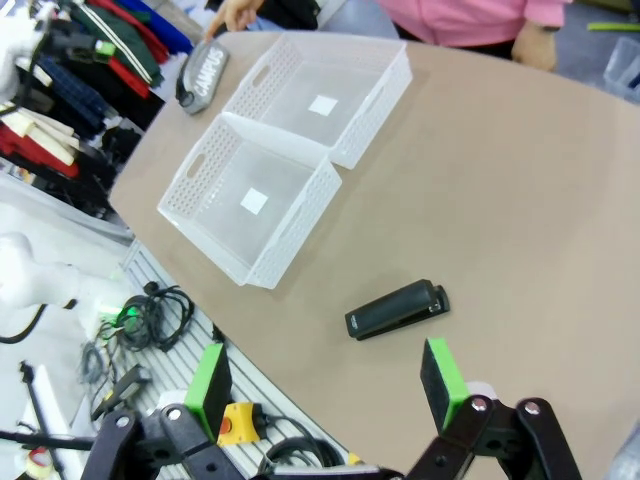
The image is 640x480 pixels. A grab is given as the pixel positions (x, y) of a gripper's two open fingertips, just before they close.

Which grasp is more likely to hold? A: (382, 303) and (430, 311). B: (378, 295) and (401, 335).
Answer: B

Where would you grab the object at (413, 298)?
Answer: [[373, 290], [420, 335]]

